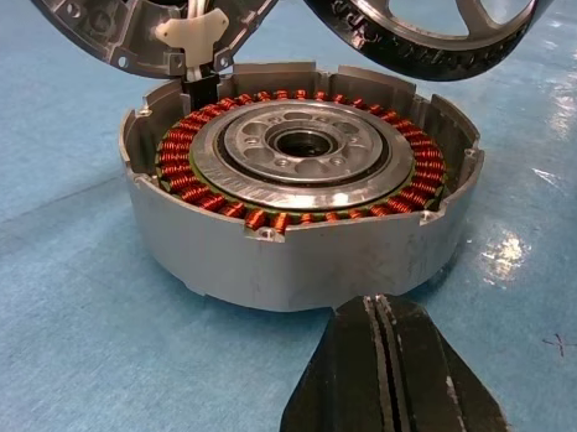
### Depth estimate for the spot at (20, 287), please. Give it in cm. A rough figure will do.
14 cm

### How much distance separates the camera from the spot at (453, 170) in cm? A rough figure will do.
16 cm

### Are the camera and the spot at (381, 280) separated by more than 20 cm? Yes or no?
no

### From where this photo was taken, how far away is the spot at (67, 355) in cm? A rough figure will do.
12 cm

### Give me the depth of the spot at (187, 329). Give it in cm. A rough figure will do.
13 cm

